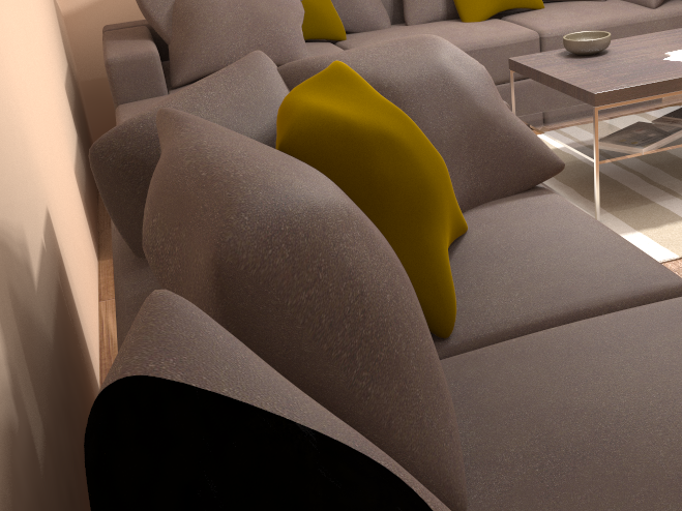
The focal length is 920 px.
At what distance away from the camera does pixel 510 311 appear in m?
2.01

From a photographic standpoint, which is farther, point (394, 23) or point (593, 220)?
point (394, 23)

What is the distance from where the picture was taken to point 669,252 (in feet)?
11.3

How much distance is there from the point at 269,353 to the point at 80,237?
253cm

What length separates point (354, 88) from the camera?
7.20 ft

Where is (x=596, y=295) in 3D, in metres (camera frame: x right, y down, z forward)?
(0.57, 0.09, 2.03)

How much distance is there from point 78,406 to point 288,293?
4.74ft

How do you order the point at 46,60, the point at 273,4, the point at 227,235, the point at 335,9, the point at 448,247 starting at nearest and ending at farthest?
1. the point at 227,235
2. the point at 448,247
3. the point at 46,60
4. the point at 273,4
5. the point at 335,9

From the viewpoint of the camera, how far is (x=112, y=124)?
601 cm

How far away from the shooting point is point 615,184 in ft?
13.7

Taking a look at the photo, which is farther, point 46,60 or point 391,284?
point 46,60

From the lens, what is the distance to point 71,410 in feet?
7.80

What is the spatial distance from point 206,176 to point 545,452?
71 cm

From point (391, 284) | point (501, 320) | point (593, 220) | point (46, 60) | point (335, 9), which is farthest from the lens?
point (335, 9)

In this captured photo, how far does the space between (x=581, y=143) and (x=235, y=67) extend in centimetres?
204

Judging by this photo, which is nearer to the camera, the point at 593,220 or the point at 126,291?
the point at 126,291

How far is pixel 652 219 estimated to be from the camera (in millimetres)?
3748

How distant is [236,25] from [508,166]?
2.41m

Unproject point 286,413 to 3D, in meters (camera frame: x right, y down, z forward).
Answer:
(-0.05, 0.15, 0.88)

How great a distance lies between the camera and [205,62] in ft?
15.1

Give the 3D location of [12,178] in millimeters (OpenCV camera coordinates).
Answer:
(-793, -186, 2296)

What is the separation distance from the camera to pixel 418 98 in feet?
8.41

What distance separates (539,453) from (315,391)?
0.43 meters
